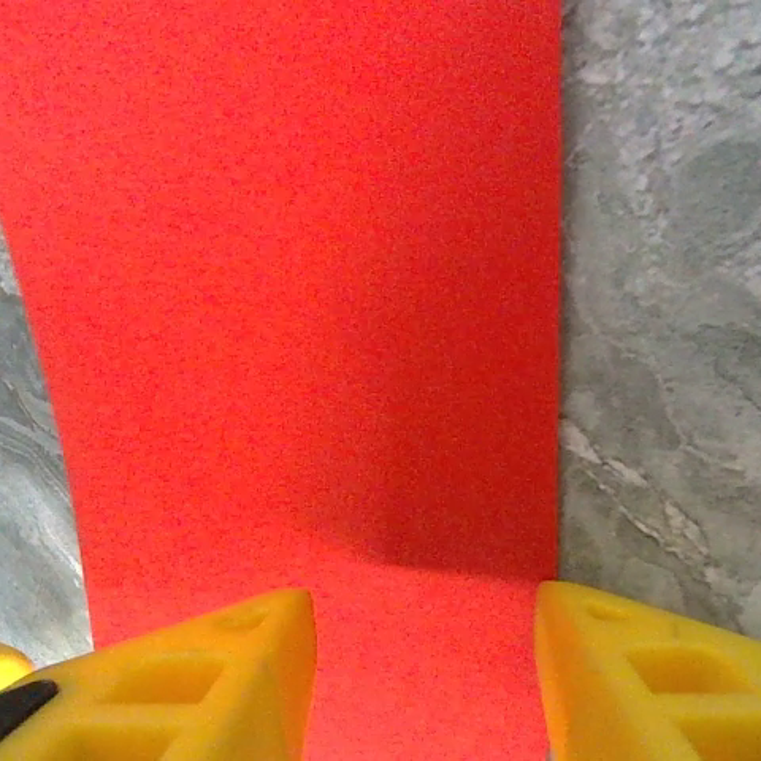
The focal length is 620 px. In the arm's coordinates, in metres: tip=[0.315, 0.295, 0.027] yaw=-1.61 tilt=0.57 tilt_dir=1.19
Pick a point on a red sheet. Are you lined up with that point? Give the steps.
Red sheet: at (279, 213)
Going straight down, the gripper lands at: (447, 594)
Error right in the picture ≈ -0.025 m
Error up in the picture ≈ 0.059 m
Picture right, in the arm's axes = (cos(yaw), sin(yaw)) = (cos(-1.61), sin(-1.61)) = (-0.039, -0.999)
Picture up, in the arm's axes = (-sin(yaw), cos(yaw)) = (0.999, -0.039)
Move = error right × picture right + error up × picture up = -0.025 × (-0.039, -0.999) + 0.059 × (0.999, -0.039) = (0.060, 0.023) m
Goal = tip + move = (0.315, 0.295) + (0.060, 0.023) = (0.375, 0.318) m
Length of the move = √(0.060² + 0.023²) = 0.064 m
Lined up (within 0.02 m)? 0.064 ≥ 0.02, so no
